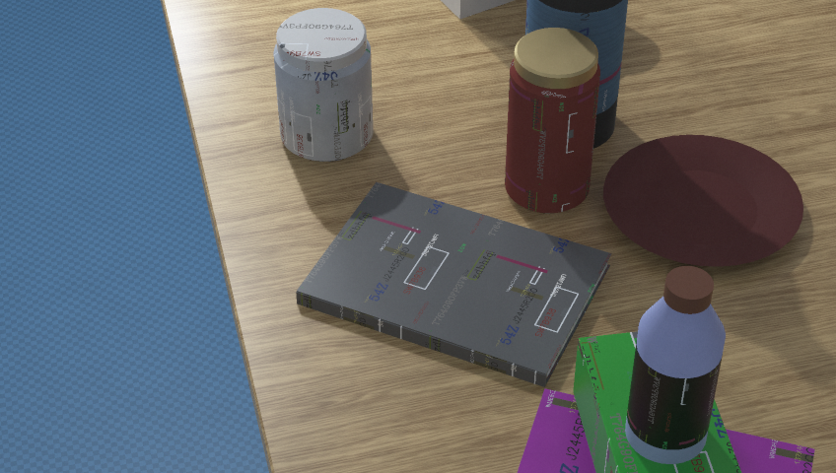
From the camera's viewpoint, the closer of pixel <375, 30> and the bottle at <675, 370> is the bottle at <675, 370>.
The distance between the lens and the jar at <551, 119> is 1.32 meters.
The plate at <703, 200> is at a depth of 1.40 meters.
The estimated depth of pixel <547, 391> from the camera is 1.20 meters.
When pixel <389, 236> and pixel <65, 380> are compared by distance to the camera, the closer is pixel <389, 236>.
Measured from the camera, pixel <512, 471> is 1.19 meters away.
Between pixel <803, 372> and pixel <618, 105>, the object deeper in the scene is pixel <618, 105>.
